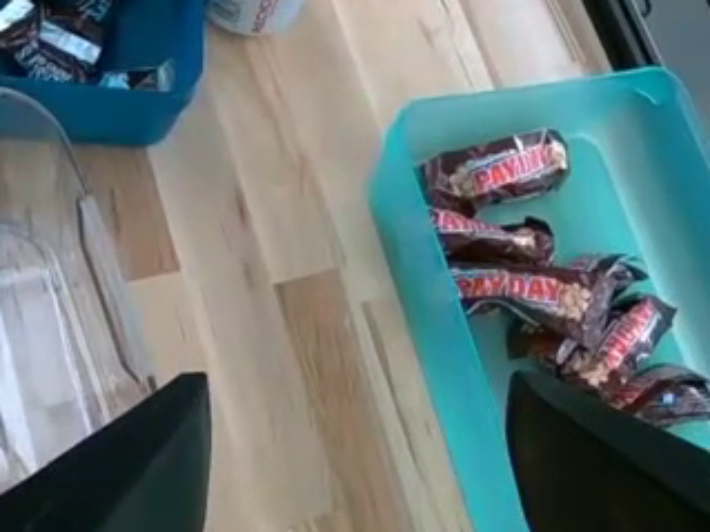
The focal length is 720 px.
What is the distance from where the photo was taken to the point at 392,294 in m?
0.397

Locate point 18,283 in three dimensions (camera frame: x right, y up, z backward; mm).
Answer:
(-161, -8, -334)

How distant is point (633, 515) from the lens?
0.244ft

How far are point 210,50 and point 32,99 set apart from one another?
12.1 cm

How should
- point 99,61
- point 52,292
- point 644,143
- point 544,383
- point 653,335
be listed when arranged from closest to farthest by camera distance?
point 544,383, point 52,292, point 99,61, point 653,335, point 644,143

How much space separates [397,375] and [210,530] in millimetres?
124

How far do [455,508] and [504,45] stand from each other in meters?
0.291

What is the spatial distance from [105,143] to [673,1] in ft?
6.102

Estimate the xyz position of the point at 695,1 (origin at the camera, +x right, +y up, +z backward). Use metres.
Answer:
(0.856, 0.670, -1.895)

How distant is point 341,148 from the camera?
41.6cm

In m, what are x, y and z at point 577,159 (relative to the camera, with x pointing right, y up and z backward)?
(0.137, 0.066, -0.461)

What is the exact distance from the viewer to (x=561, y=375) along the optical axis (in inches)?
15.49

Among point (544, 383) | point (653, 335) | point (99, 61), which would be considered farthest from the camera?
point (653, 335)

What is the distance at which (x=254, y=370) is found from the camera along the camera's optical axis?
0.360 metres

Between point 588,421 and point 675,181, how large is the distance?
1.285ft

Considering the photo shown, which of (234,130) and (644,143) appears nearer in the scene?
(234,130)

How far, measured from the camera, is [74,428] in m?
0.323

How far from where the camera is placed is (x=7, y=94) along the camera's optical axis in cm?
31.1

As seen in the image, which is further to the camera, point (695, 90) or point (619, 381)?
point (695, 90)

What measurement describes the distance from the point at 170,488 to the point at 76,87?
272 mm

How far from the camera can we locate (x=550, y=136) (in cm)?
42.7

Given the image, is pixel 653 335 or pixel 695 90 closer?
pixel 653 335

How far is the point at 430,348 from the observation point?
1.215ft
